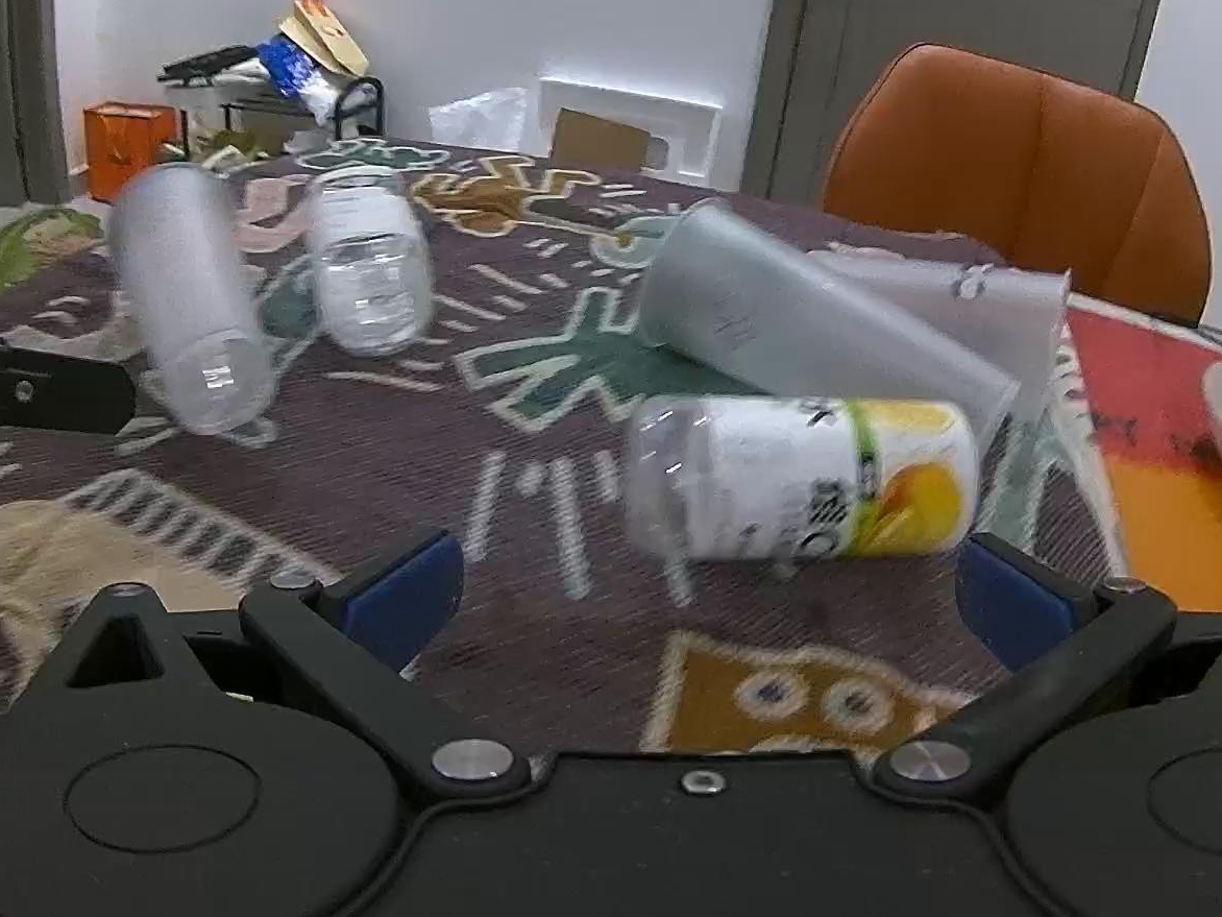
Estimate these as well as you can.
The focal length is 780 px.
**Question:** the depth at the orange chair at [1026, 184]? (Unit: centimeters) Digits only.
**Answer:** 83.9

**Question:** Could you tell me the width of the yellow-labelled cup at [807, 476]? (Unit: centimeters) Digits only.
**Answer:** 5.9

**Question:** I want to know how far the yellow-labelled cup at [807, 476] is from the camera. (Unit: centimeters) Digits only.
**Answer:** 26.5

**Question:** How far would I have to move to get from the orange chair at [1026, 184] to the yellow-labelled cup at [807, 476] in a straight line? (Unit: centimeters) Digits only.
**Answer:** 70.8

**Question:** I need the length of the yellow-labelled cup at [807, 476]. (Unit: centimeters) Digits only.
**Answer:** 13.2

